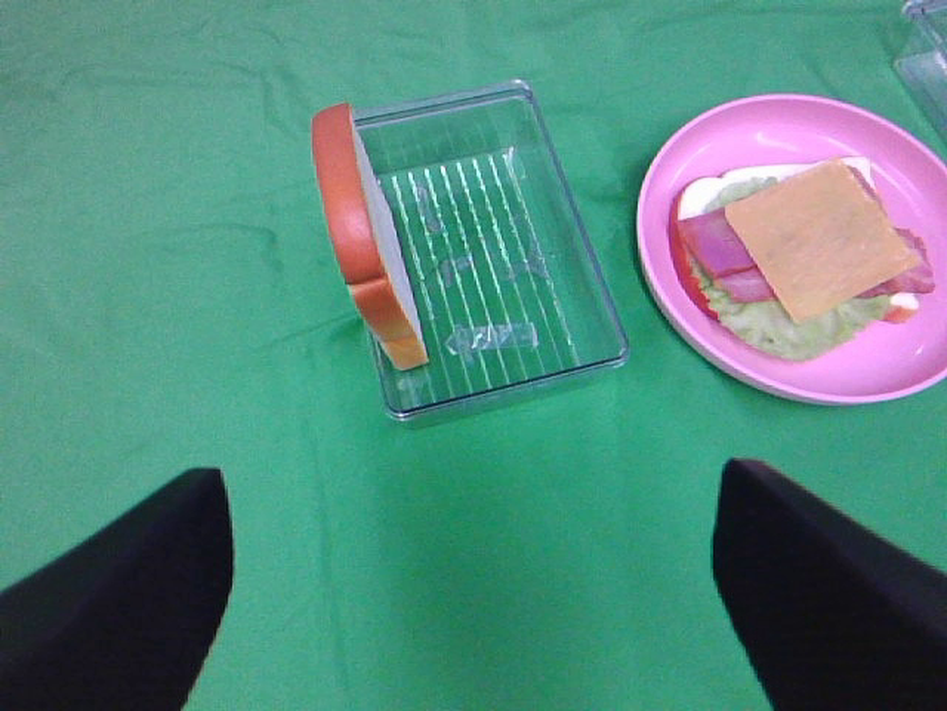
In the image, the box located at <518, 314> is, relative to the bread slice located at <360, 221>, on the right.
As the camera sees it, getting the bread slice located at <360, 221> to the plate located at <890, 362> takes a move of 11.6 in to the right, 2.6 in down and 4.7 in forward.
